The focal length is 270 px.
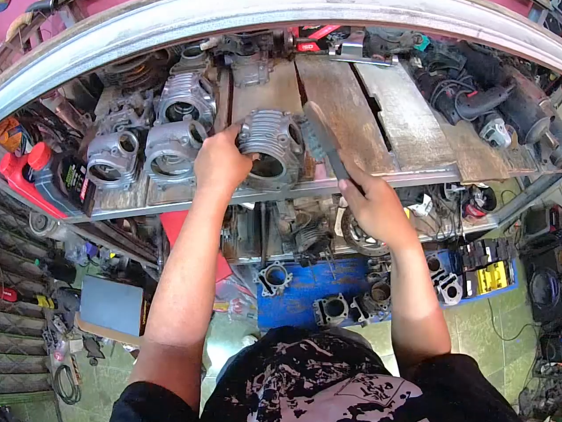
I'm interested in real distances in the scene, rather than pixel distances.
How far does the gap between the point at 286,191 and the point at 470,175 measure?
0.425m

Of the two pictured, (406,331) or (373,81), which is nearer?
(406,331)

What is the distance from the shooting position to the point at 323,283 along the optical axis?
100.4 centimetres

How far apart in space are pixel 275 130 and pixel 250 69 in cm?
28.4

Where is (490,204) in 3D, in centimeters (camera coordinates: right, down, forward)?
(94.5, -2.9, 96.0)

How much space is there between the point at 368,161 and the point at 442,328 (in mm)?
353

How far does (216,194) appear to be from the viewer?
1.239 ft

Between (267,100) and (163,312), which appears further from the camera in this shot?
(267,100)

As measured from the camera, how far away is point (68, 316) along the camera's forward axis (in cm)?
136.1

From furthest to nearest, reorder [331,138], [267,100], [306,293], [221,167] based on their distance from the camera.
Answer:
[306,293]
[267,100]
[331,138]
[221,167]

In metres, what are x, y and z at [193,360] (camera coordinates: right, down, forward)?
(-0.120, 0.207, 0.322)

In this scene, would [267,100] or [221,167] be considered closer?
[221,167]

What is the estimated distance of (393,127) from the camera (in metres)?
0.575

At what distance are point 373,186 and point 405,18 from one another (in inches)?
9.10

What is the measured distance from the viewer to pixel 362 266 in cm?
101.5

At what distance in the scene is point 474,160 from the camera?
0.522 m

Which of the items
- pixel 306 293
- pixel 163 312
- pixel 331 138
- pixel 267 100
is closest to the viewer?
pixel 163 312

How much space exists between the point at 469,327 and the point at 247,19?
185.0 centimetres

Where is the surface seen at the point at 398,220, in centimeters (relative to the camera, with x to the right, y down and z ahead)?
(15.7, 1.3, 34.3)

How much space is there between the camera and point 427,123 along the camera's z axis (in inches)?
22.58

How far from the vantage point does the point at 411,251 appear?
33.8 centimetres

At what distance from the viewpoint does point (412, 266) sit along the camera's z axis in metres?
0.339

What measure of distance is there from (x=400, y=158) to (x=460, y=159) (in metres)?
0.163
